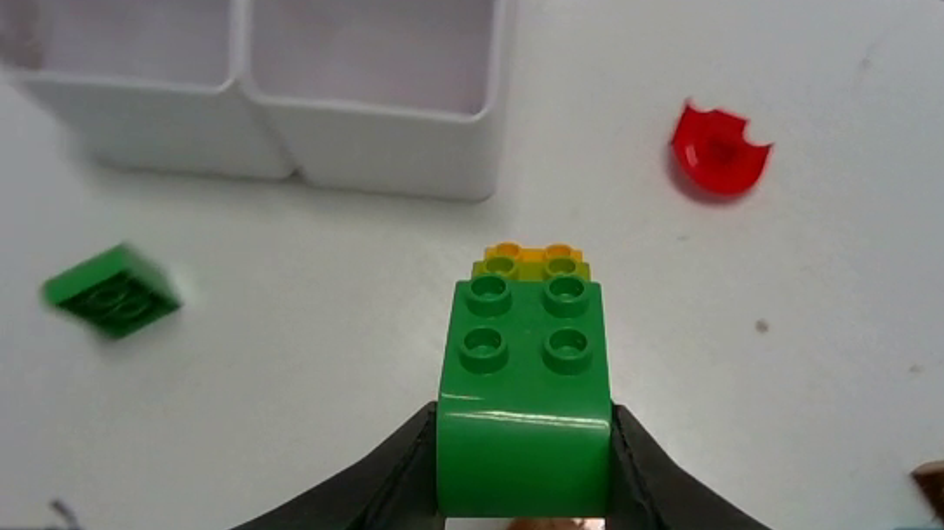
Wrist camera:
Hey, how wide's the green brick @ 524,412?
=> about 3.2 cm
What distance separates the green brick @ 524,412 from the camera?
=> about 12.5 cm
